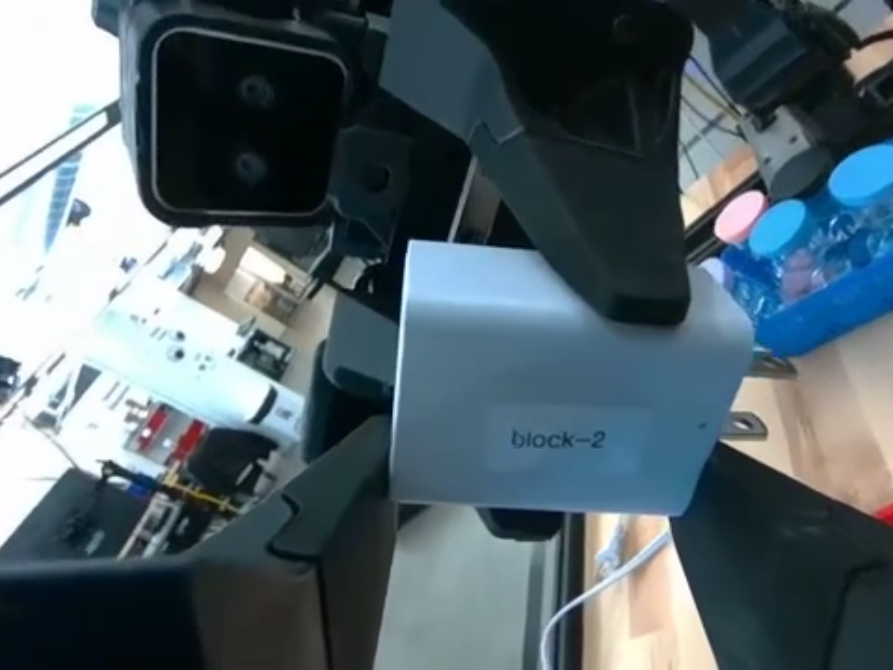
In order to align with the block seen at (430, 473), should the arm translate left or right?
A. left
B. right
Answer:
A.
